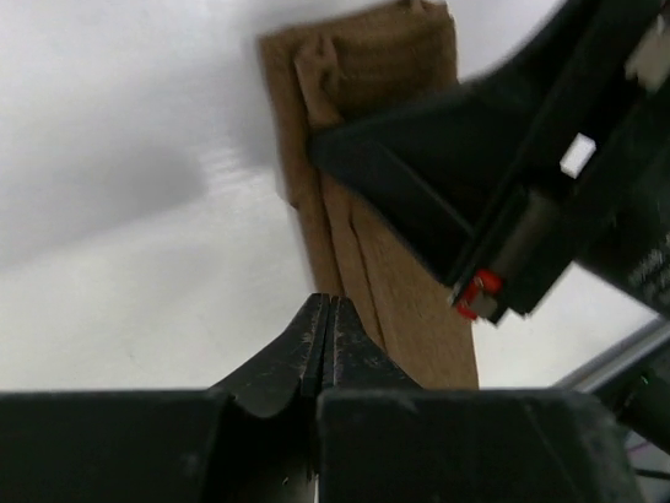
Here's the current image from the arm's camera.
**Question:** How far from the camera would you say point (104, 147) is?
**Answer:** Roughly 6.5 inches from the viewpoint.

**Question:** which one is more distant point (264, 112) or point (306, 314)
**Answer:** Point (264, 112), I'd say.

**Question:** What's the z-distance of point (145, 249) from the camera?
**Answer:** The camera is 7.3 inches from point (145, 249).

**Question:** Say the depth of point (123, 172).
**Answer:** That's 6.8 inches.

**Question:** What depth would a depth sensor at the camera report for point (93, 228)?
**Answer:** It's roughly 6.8 inches from the lens.

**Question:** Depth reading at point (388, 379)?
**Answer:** The camera is 3.2 inches from point (388, 379).

